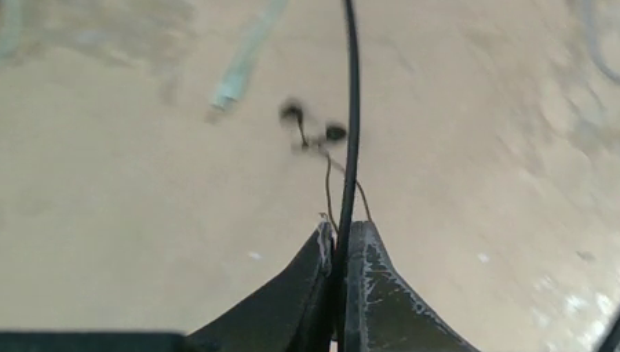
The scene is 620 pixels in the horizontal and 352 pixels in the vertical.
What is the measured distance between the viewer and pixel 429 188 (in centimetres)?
43.8

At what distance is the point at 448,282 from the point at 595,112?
0.174 m

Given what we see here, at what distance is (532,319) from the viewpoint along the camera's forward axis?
0.405 m

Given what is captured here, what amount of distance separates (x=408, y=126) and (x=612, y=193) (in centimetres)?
16.0

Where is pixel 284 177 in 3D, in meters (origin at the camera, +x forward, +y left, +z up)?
(0.456, 0.018, 0.000)

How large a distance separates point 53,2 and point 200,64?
146 mm

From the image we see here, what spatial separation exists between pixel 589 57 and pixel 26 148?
450 mm

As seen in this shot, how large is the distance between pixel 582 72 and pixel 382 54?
15.9 cm

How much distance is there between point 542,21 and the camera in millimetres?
456

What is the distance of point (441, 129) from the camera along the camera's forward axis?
447mm

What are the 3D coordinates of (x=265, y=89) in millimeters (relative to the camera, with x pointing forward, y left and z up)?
(476, 34, 70)

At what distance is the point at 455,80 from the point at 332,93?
97mm

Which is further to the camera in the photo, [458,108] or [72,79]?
[72,79]

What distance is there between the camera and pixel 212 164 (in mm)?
467

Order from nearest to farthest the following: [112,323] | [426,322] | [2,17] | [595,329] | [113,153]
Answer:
[426,322] < [595,329] < [112,323] < [113,153] < [2,17]

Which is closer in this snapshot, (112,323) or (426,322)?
(426,322)

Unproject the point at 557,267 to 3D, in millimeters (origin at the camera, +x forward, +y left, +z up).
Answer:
(411, -177, -65)

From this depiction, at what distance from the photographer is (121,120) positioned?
1.597 feet

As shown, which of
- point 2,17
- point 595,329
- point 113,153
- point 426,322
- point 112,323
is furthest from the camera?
point 2,17

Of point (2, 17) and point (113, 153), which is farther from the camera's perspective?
point (2, 17)

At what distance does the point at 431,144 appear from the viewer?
1.461 feet

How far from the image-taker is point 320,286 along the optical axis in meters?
0.106

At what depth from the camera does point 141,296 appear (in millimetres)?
450
